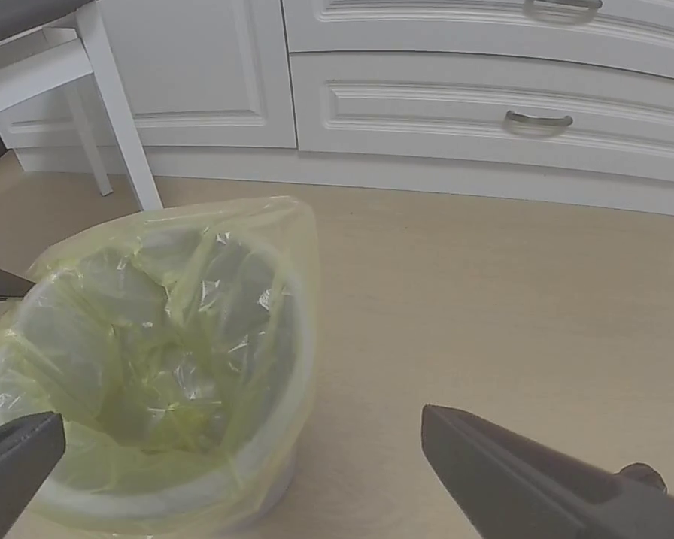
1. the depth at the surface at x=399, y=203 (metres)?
The depth is 0.712 metres.
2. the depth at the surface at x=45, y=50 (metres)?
The depth is 0.264 metres.
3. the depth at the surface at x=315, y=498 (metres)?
The depth is 0.381 metres.
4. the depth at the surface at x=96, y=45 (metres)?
The depth is 0.295 metres.
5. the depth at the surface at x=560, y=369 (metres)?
The depth is 0.482 metres.
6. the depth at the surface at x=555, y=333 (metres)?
The depth is 0.518 metres.
